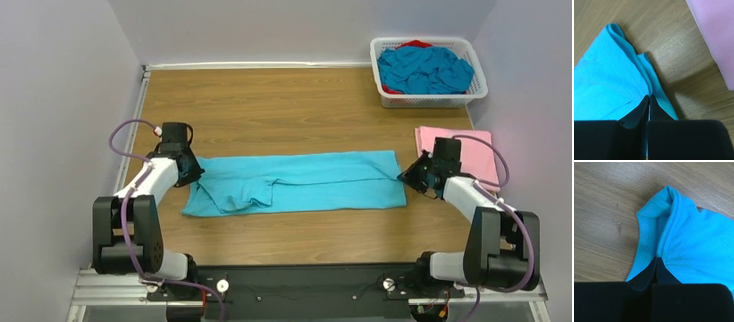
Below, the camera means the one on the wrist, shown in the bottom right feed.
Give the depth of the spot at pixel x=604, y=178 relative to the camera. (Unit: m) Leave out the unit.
0.135
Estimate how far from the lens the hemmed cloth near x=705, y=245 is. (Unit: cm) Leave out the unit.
16.8
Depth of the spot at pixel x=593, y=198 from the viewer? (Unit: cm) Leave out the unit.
14.1
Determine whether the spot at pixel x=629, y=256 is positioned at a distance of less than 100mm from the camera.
no
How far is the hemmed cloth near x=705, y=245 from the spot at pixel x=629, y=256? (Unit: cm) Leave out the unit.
10.0
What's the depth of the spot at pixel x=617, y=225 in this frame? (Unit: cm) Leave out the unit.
15.3
